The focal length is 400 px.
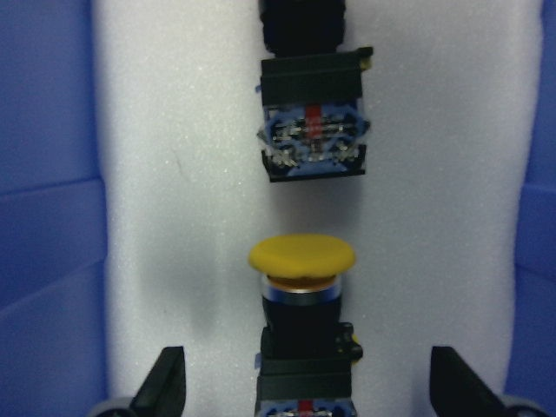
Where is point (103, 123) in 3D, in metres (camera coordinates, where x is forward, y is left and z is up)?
(0.159, 0.070, 0.034)

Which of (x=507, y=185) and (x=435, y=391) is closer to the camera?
(x=435, y=391)

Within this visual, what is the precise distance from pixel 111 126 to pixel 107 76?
0.76 inches

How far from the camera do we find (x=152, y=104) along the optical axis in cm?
15.8

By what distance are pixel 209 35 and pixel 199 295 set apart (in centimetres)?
10.5

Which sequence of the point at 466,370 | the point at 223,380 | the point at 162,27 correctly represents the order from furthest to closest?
the point at 223,380 → the point at 162,27 → the point at 466,370

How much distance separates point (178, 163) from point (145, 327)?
0.234 feet

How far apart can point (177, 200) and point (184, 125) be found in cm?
3.0

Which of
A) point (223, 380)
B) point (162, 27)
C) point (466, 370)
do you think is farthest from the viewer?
point (223, 380)

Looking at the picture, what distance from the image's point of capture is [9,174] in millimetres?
112

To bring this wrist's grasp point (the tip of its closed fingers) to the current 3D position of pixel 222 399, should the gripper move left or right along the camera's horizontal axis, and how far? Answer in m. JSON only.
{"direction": "left", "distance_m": 0.037}

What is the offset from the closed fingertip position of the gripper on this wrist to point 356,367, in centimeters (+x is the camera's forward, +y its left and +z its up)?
(1.4, -2.0, -1.1)

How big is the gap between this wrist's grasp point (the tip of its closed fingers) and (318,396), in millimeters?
20

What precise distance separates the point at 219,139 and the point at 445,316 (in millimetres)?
119

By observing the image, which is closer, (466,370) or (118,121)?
(466,370)

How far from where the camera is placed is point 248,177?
0.16m

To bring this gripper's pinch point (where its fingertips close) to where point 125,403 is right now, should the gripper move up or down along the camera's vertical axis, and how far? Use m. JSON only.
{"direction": "down", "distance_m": 0.023}

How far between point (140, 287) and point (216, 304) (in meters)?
0.03

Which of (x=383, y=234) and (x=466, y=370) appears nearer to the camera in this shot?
(x=466, y=370)

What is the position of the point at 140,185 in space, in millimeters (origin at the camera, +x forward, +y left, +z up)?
(163, 57, 10)

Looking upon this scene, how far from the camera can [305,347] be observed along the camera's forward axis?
0.14m

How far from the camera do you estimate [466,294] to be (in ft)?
0.55

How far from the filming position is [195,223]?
0.543ft

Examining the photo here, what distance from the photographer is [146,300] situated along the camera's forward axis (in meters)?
0.17

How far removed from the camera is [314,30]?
0.13 meters

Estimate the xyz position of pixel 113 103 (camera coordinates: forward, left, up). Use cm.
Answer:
(15.8, 6.5, 4.2)

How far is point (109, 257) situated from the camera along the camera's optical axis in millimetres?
167
